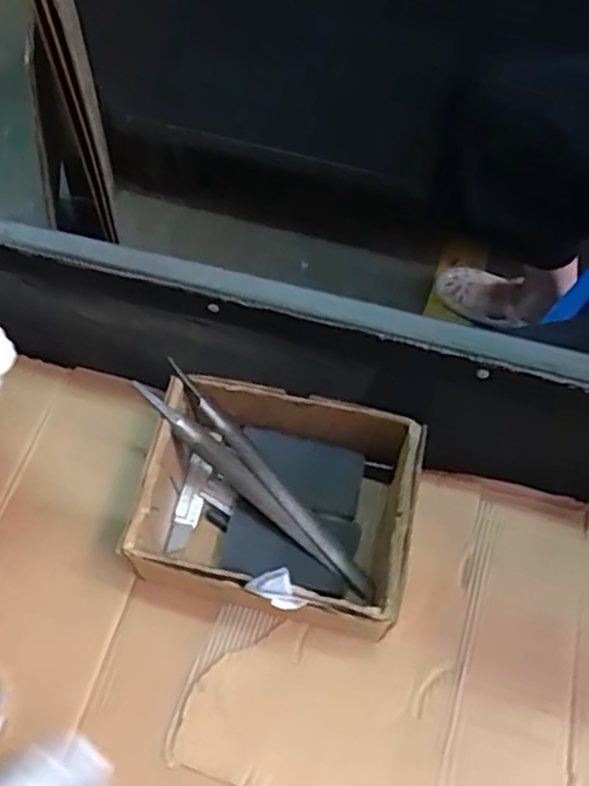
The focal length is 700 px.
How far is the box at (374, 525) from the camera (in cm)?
55.5
